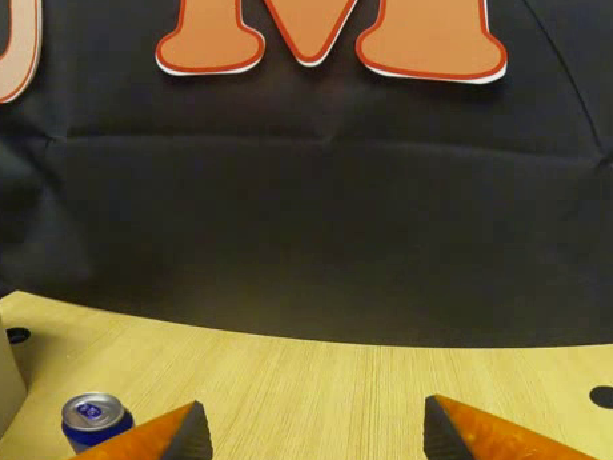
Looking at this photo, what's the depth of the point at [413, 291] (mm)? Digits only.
508
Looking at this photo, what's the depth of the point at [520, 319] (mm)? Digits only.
514
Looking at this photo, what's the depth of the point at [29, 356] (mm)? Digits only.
466
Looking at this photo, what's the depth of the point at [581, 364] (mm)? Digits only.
478
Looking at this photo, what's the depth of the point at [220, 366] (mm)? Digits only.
501
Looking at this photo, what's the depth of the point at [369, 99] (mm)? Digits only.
400
